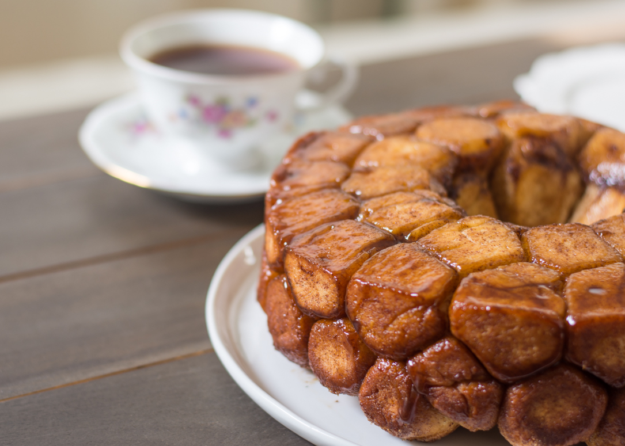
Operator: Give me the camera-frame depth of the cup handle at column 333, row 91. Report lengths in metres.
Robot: 0.524
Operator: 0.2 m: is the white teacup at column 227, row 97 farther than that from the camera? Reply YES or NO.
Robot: YES
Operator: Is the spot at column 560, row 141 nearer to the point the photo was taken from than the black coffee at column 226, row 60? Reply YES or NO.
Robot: YES
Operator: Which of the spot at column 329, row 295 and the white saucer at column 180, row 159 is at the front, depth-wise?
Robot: spot at column 329, row 295
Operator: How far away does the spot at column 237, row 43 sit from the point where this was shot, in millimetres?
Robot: 511
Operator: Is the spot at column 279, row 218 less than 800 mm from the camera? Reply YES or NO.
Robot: YES
